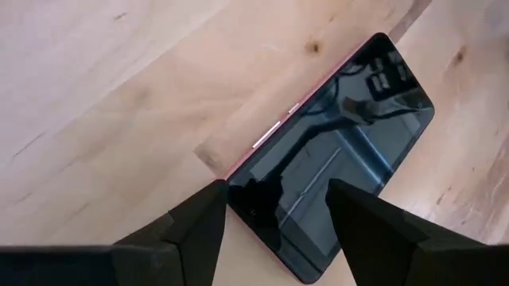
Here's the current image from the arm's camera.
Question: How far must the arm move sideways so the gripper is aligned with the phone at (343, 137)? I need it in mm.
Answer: Right by 40 millimeters.

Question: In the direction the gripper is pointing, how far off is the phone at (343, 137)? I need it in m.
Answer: 0.046 meters.

